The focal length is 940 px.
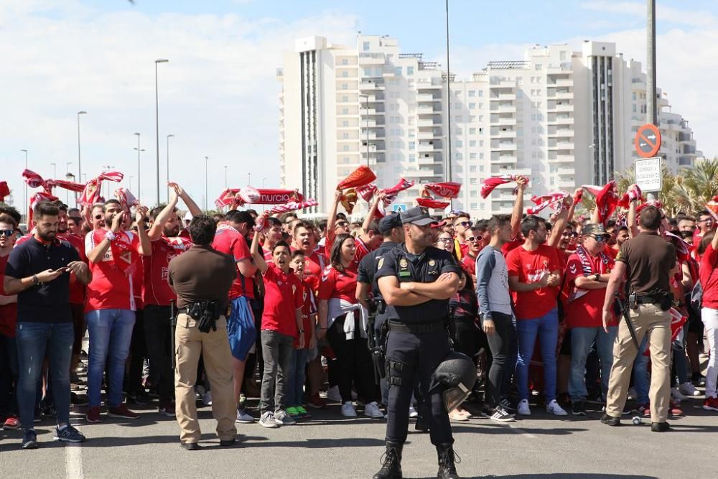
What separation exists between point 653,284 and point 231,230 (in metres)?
4.11

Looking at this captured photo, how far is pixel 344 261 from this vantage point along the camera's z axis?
9.88 meters

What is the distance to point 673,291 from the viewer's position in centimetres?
1032

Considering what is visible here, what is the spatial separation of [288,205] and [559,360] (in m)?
3.57

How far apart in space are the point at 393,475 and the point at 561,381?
4170 mm

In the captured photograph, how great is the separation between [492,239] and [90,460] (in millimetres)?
4489

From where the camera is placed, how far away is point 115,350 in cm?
937

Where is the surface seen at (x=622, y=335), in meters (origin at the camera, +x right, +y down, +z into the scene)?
(2.56, 0.94, 9.15)

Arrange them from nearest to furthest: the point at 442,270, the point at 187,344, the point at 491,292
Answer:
the point at 442,270 < the point at 187,344 < the point at 491,292

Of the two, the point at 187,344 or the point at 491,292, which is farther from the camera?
the point at 491,292

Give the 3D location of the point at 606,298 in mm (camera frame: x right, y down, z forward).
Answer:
(2416, 575, 9188)

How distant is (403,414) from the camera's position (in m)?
6.91

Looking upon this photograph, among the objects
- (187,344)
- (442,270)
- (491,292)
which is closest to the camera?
(442,270)

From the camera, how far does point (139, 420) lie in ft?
30.9

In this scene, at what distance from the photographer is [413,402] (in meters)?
9.61

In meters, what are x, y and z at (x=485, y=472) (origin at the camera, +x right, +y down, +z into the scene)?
(0.96, 1.78, 7.16)

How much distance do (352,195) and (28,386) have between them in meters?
5.09

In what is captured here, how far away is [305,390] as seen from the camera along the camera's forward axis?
10836 mm

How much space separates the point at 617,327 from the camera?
1006 centimetres

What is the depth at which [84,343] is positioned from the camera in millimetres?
16531

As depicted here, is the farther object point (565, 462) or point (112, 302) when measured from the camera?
point (112, 302)

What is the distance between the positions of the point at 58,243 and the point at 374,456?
3391 millimetres

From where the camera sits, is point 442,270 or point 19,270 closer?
point 442,270
